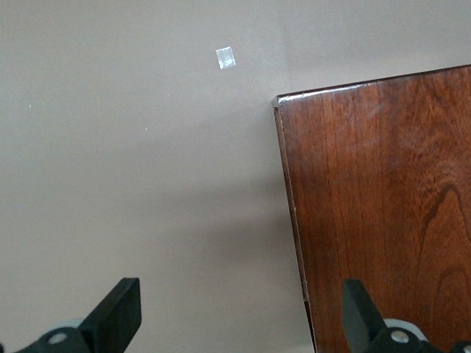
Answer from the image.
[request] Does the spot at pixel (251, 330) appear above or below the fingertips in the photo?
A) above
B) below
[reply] B
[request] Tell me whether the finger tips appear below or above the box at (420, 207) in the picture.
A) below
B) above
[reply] A
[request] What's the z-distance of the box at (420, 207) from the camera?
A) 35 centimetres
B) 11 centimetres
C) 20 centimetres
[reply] A
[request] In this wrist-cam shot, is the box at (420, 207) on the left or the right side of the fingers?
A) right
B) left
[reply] A
